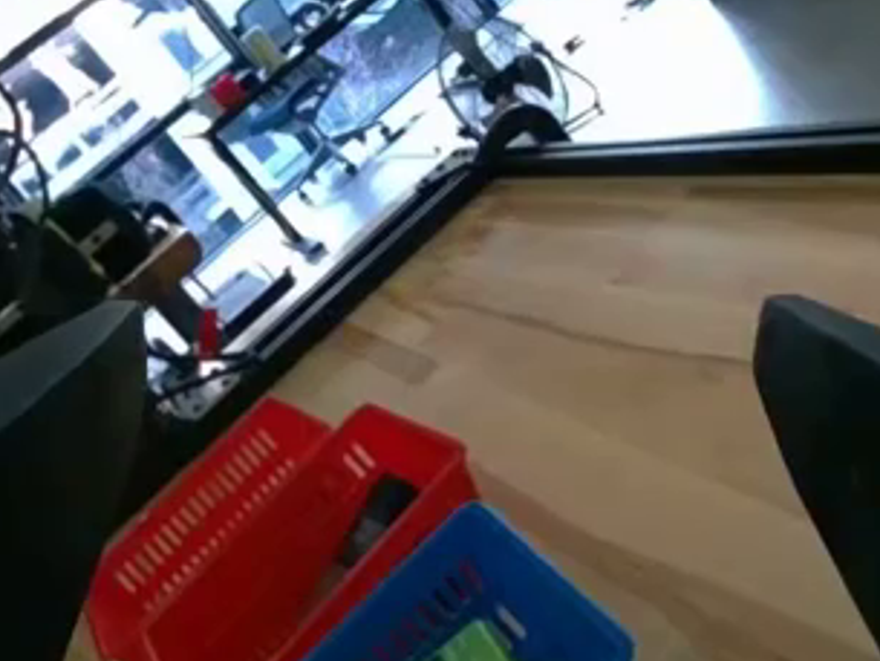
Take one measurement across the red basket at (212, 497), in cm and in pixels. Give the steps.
Actual span: about 16.7 cm
Edge pixels: (100, 654), (278, 406)
Span in pixels = sqrt((278 - 100)^2 + (654 - 406)^2) = 305 px
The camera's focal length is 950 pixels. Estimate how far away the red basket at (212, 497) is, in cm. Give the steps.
Distance from the camera = focal length * actual span / span in pixels = 950 * 16.7 / 305 = 52.0 cm
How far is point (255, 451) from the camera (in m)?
0.569
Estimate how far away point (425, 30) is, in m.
4.037
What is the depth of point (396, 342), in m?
0.680
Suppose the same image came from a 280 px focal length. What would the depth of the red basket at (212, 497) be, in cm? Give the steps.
Distance from the camera = focal length * actual span / span in pixels = 280 * 16.7 / 305 = 15.3 cm
